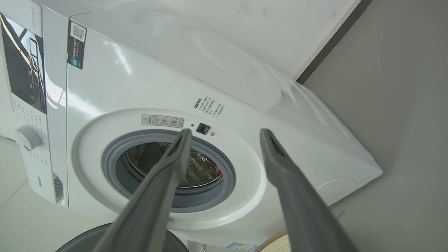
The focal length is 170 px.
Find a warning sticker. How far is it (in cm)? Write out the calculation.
Location: (149, 119)
Opposite edges: (141, 119), (183, 123)
Size in the image = √((183 - 141)² + (123 - 119)²) = 42 px
Real size ≈ 8.3 cm
Distance = focal length × real size / size in the image = 170 × 8.3 / 42 = 33.6 cm
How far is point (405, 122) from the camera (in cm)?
43.6
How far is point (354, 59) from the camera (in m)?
0.670
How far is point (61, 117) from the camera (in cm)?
32.2
